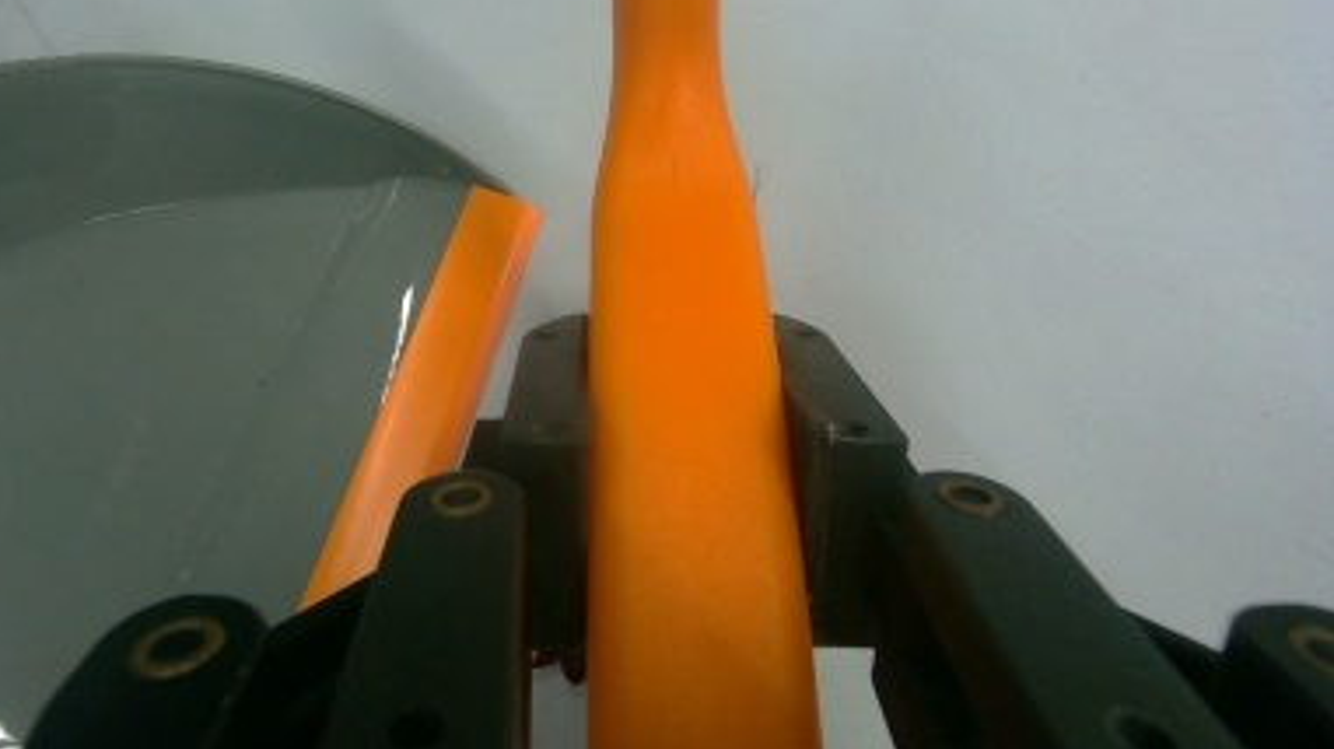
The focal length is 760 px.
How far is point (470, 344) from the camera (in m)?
0.158
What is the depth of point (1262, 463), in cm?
15.3
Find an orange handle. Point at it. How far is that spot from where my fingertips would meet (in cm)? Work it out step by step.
Where the fingertips would meet: at (661, 379), depth ≈ 11.2 cm
Orange handle: at (698, 600), depth ≈ 7.3 cm
Ahead = object depth - fingertip depth = 7.3 - 11.2 = -3.9 cm
Right of the fingertips ≈ 0.1 cm
Down from the fingertips ≈ 1.9 cm
Straight-line distance = √(ahead² + right² + down²) = √((-3.9)² + 0.1² + 1.9²) = 4.3 cm
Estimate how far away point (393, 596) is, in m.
0.058
